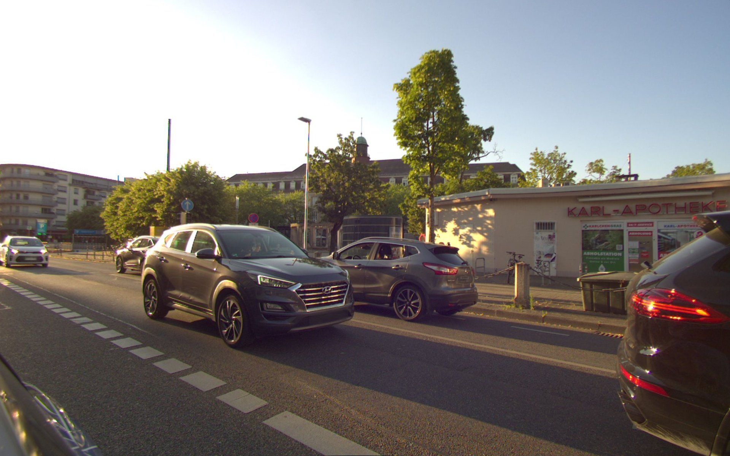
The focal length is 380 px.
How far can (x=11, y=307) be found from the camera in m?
7.91

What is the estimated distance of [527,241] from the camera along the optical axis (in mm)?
17792

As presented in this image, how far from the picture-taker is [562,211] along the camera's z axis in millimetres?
17212

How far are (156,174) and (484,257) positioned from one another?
1129 inches

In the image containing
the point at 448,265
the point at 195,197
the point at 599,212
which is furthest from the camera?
the point at 195,197

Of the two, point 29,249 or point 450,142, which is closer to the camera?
point 450,142

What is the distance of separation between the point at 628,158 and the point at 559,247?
28193 millimetres

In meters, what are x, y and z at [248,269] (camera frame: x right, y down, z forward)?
(-1.42, 0.53, 4.89)

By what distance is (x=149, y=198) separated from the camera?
3021 centimetres

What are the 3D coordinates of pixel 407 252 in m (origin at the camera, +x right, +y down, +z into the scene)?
(1.09, 0.58, 8.55)

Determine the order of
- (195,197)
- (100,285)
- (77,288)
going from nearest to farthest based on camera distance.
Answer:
(77,288) → (100,285) → (195,197)

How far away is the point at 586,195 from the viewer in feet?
54.7

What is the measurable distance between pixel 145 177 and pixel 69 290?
27.2 m

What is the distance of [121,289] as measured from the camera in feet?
34.6

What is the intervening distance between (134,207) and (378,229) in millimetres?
23572

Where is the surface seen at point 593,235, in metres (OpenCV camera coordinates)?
(10.24, 0.38, 16.58)

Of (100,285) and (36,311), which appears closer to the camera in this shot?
(36,311)

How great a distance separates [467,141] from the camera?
11799 mm

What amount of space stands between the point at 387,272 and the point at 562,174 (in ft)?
106

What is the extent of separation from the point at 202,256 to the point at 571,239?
1650 centimetres

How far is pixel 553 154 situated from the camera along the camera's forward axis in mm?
33390

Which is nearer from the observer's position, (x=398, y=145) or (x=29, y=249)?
(x=398, y=145)

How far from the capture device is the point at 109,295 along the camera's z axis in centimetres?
939
